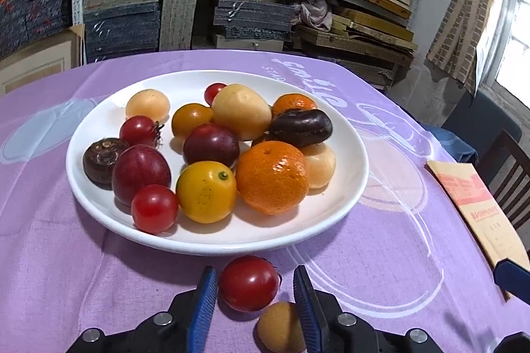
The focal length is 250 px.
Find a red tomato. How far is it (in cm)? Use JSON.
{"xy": [249, 283], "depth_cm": 11.5}
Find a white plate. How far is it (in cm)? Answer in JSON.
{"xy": [213, 245], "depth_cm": 11.5}
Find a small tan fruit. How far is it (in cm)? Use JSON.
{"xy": [280, 328], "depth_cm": 10.7}
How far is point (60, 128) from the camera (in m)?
0.228
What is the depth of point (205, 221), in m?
0.145
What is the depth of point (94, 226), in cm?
14.9
